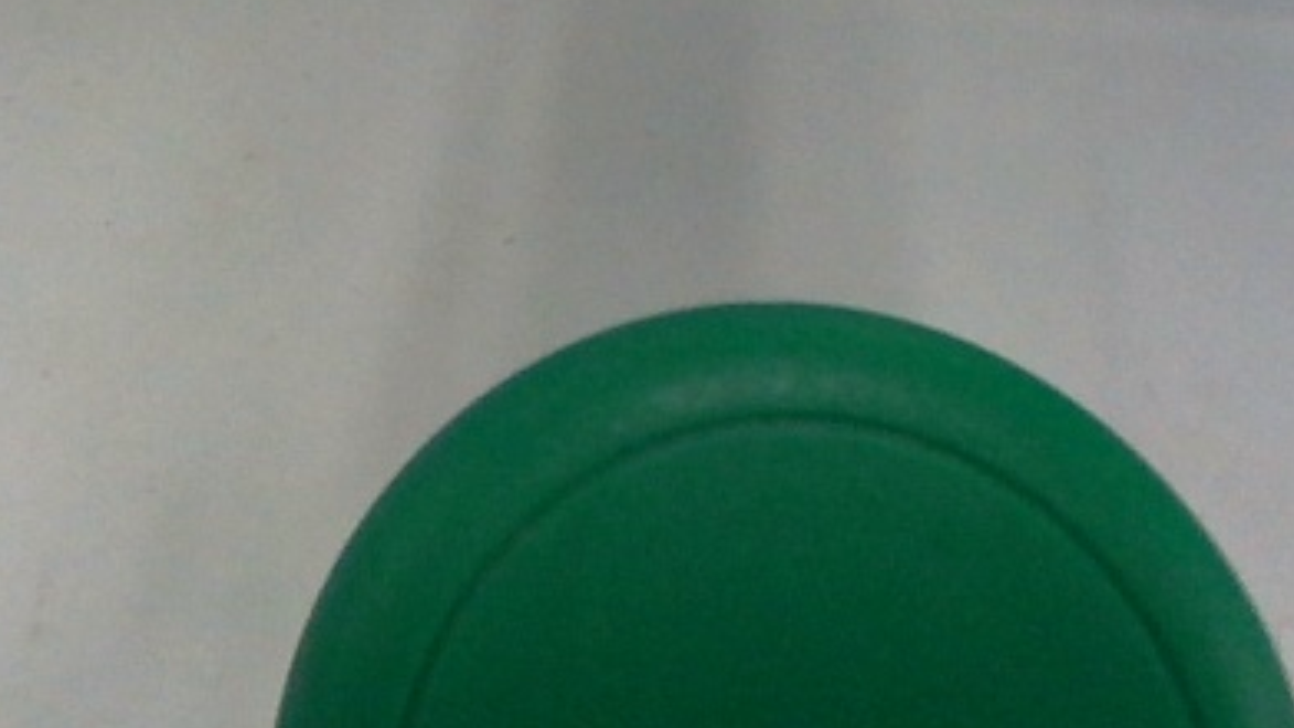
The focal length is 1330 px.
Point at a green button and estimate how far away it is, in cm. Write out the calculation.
Position in the image: (795, 680)
Opposite edges: (299, 648), (1275, 648)
Size in pixels = 1275 - 299 = 976 px
True size ≈ 5.2 cm
Distance = focal length × true size / size in pixels = 1330 × 5.2 / 976 = 7.1 cm
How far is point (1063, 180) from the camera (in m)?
0.296
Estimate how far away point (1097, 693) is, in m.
0.066
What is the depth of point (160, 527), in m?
0.253
